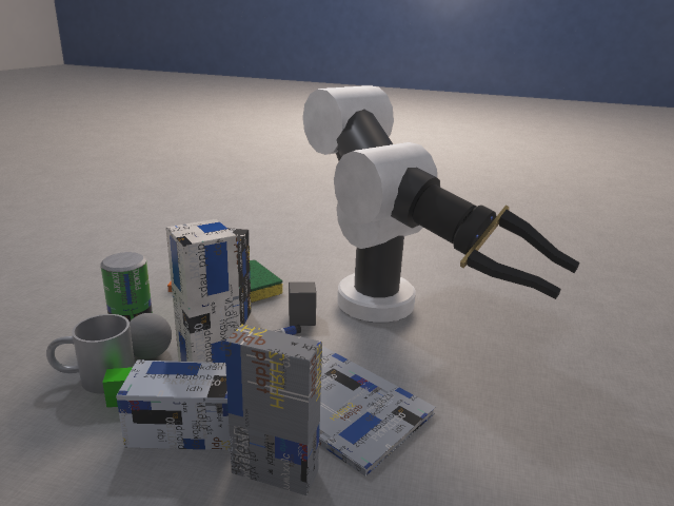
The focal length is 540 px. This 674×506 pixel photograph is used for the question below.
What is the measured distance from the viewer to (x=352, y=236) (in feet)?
2.926

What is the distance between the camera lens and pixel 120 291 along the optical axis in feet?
2.649

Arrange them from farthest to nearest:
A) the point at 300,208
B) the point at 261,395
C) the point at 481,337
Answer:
the point at 300,208 → the point at 481,337 → the point at 261,395

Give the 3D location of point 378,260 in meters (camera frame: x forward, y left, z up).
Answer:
(0.898, -0.069, -0.013)

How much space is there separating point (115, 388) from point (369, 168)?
0.440m

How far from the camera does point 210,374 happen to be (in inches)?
25.37

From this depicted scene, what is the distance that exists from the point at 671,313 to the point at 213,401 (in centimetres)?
84.5

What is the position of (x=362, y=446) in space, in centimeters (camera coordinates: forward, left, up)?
(63.7, -3.1, -22.9)

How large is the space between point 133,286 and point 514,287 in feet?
2.306

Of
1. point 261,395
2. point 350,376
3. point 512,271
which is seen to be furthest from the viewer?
point 350,376

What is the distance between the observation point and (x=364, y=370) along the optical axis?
0.774 metres

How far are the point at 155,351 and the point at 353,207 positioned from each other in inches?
13.89

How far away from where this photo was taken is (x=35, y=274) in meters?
1.031

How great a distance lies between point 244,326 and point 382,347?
341mm

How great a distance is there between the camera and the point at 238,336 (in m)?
0.543

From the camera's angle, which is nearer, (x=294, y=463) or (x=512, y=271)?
(x=294, y=463)

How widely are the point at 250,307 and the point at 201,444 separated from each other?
31.7 centimetres

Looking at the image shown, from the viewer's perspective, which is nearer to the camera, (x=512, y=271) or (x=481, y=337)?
(x=512, y=271)

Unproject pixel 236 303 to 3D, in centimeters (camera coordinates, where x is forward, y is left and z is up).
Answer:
(71.2, 13.3, -6.6)

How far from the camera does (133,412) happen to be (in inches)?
24.16

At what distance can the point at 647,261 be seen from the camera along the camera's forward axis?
1202 mm

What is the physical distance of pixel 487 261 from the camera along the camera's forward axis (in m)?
0.694

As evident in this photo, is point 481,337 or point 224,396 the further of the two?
point 481,337
